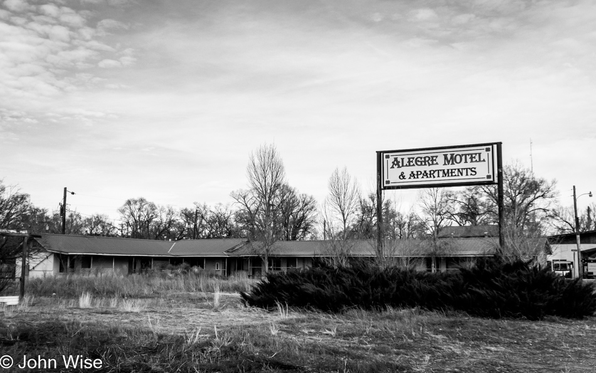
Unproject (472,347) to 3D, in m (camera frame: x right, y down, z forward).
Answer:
(2.53, 2.34, 7.58)

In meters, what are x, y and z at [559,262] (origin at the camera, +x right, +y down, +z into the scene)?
(23.43, 6.86, 46.88)

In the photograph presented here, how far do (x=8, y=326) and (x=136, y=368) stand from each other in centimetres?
370

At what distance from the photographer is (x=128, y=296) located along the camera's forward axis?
17.2m

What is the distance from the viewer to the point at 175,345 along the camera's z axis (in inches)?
264

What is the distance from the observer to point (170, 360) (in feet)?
20.0

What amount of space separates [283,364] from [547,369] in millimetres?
3130

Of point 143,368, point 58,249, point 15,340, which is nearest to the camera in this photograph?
point 143,368

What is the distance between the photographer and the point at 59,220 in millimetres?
75938

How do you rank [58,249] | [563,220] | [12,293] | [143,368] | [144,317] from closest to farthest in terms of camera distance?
[143,368] → [144,317] → [12,293] → [58,249] → [563,220]

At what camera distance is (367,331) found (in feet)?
28.6

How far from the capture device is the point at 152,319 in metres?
10.0

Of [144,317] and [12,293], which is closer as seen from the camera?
[144,317]

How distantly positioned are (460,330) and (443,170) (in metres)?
8.58

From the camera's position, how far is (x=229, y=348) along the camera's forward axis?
6656 millimetres

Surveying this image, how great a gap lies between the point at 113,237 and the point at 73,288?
33.4 meters

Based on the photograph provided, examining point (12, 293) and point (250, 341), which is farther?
point (12, 293)

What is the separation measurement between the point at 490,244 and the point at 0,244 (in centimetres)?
3136

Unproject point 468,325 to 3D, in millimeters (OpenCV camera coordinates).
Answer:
(3113, 2545, 9555)

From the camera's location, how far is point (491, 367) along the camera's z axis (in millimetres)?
6266

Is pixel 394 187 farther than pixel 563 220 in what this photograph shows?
No

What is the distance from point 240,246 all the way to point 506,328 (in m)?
42.2

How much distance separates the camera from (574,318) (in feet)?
36.2
